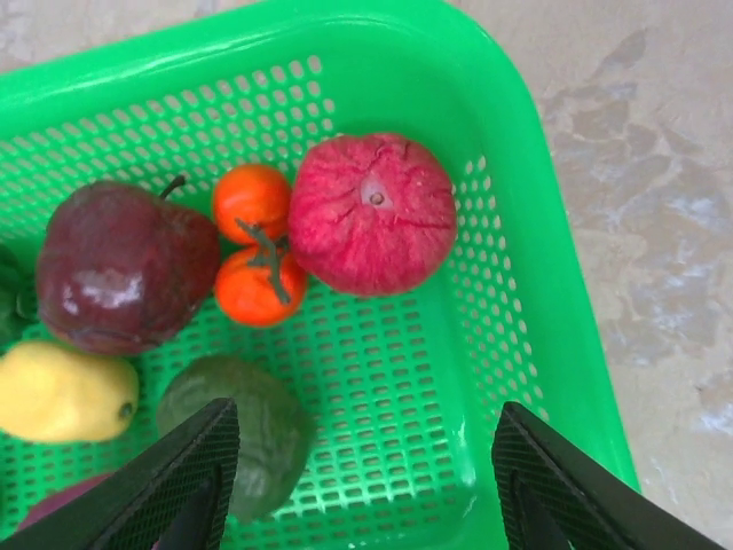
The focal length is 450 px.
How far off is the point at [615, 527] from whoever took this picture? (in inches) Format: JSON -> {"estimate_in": 2.2}
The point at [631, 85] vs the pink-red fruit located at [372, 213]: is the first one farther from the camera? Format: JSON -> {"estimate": true}
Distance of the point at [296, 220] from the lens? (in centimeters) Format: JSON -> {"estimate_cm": 17.6}
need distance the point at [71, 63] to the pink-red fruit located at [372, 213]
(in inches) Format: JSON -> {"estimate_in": 4.9}
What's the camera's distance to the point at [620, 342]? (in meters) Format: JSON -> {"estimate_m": 0.220}
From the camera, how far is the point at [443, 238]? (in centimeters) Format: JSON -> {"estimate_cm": 17.6}
